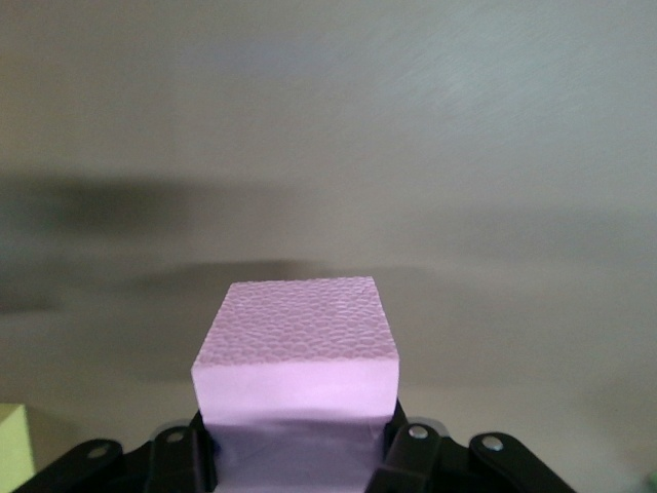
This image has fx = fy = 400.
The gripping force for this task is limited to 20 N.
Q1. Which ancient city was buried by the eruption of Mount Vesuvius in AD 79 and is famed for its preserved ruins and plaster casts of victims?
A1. Pompeii

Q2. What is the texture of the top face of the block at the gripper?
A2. Pebbled

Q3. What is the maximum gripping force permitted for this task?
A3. 20 N

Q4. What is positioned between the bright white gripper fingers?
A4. A pink block; the fingers are black

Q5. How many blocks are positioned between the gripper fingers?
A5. One

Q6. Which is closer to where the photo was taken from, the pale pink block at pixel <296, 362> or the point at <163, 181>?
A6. the pale pink block at pixel <296, 362>

